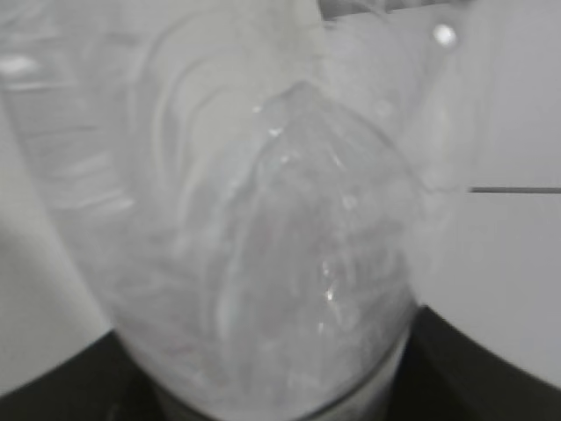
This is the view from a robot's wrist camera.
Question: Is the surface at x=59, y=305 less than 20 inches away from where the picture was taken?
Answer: Yes

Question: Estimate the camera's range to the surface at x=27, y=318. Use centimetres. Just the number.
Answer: 24.8

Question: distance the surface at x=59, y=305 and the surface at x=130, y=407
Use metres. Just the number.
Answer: 0.240

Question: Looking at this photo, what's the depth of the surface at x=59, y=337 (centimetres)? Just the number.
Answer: 27.0

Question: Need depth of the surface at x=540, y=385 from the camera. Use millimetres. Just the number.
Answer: 65

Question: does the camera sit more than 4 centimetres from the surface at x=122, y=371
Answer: Yes

